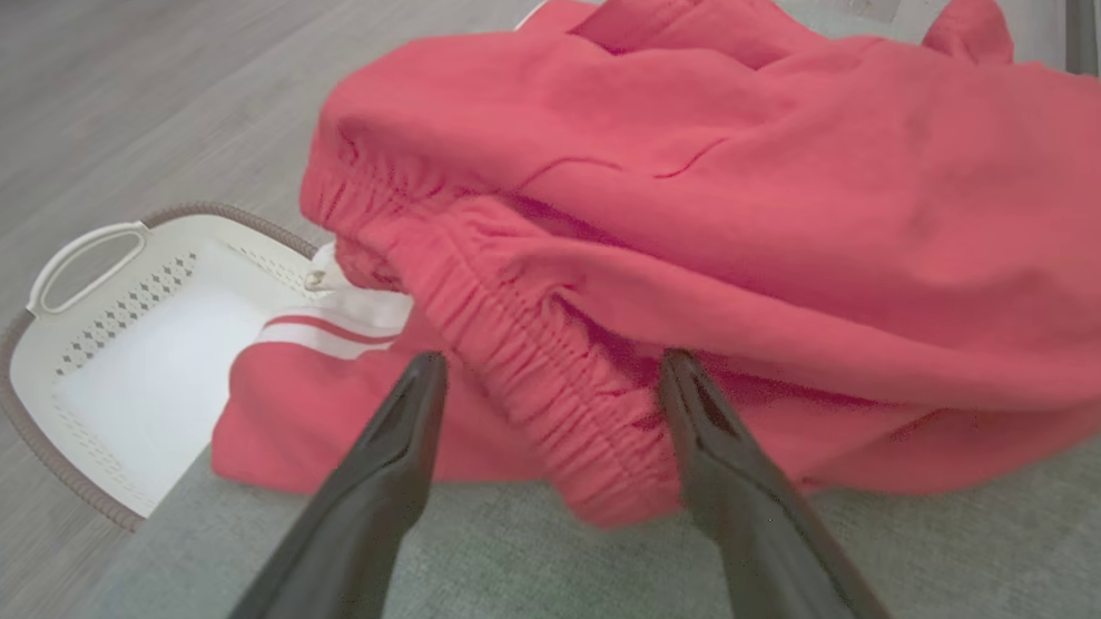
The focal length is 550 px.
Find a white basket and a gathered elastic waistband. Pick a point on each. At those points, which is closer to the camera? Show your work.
White basket: pixel (118, 310), depth ~ 52.7 cm
Gathered elastic waistband: pixel (528, 355), depth ~ 11.4 cm
Depths: 11.4 < 52.7
Closer to the camera: gathered elastic waistband
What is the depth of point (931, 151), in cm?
12.6
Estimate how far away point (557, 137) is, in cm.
13.2
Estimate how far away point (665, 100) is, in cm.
14.3
